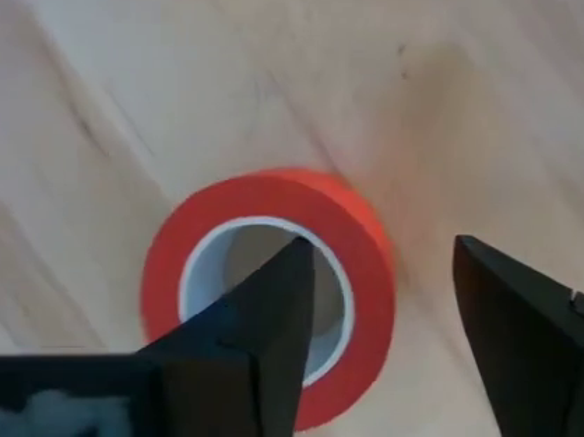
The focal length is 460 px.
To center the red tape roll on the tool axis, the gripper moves 22 mm left and 17 mm up.
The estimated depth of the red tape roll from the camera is 100 mm.
